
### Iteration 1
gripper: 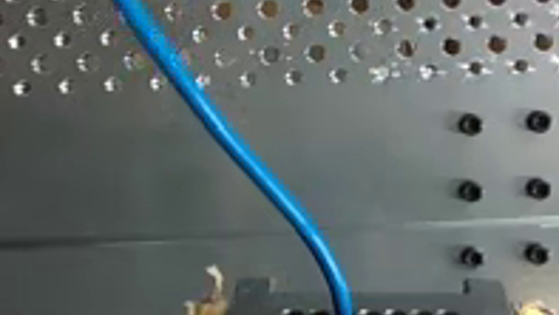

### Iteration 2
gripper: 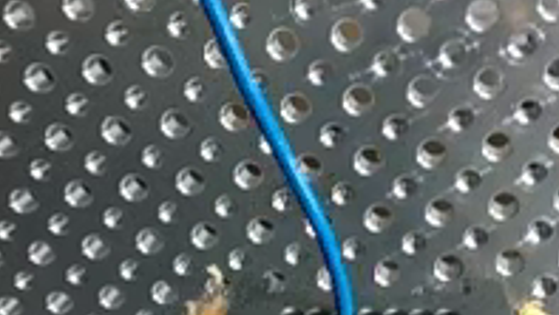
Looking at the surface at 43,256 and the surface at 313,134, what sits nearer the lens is the surface at 313,134.
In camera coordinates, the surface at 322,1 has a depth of 10.0 inches.
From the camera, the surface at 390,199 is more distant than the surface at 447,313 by 6.1 inches.
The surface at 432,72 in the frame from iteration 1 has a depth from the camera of 14.9 inches.
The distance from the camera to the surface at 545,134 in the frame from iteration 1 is 14.8 inches.
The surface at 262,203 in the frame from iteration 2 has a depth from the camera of 11.1 inches.
